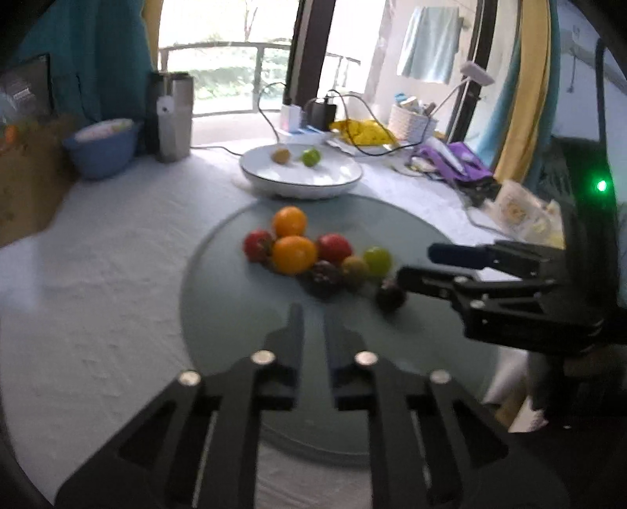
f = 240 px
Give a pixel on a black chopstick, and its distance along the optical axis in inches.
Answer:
no black chopstick in view
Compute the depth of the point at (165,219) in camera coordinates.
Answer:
about 9.3 inches
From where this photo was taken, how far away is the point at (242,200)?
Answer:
about 11.3 inches
